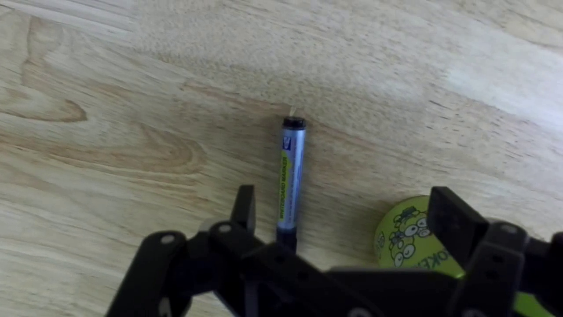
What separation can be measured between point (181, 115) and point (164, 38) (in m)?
0.057

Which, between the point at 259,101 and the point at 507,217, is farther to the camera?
the point at 507,217

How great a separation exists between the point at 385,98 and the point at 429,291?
0.609 feet

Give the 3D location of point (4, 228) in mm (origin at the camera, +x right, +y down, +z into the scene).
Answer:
(-238, 58, 276)

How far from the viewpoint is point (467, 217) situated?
0.127 metres

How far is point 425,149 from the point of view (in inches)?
10.31

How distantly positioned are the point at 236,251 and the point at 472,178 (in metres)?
0.242

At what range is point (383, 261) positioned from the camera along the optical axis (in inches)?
10.02

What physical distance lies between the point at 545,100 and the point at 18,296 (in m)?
0.483

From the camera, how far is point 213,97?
24.6 centimetres

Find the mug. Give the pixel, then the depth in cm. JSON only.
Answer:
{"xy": [405, 240], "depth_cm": 23.6}

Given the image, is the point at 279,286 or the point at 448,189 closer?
the point at 279,286

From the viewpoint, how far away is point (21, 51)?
0.233 m

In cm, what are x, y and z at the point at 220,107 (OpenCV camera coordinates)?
(-4.8, -4.1, 24.8)

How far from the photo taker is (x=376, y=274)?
0.311ft

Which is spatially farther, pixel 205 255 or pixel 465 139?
pixel 465 139

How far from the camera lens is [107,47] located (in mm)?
234

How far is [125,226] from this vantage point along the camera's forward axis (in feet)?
0.912
